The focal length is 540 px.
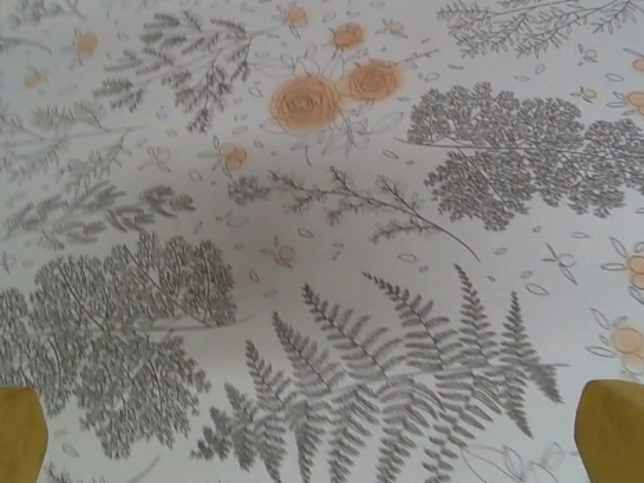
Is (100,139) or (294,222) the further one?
(100,139)

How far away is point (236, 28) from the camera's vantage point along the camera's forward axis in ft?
1.106

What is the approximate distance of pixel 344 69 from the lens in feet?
1.035

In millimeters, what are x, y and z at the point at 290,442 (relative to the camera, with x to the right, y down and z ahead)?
(-14, 86, 235)

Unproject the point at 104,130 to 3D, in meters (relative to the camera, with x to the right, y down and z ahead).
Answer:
(-0.130, -0.066, 0.312)

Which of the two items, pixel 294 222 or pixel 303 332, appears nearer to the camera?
pixel 303 332

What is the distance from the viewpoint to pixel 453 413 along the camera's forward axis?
23.4cm

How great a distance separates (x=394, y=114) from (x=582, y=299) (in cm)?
13.4

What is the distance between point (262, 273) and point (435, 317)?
3.34 inches

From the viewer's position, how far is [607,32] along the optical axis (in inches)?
12.21

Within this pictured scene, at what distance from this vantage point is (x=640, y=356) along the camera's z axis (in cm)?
23.8

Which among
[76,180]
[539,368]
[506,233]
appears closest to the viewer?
[539,368]

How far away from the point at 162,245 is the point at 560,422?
7.90 inches

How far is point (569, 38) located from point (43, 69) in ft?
1.073

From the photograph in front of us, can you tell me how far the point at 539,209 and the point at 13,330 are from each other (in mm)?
269

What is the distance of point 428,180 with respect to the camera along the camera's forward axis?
0.920 feet

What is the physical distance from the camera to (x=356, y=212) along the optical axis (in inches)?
10.90

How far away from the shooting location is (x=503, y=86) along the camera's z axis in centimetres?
30.1

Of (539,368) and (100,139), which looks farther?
(100,139)

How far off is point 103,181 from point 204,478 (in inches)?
6.55

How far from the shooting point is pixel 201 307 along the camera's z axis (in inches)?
10.33

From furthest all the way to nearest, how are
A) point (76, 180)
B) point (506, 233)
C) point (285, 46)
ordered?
point (285, 46), point (76, 180), point (506, 233)

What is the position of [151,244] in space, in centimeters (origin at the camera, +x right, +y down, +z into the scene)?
(-8.9, 0.1, 27.9)
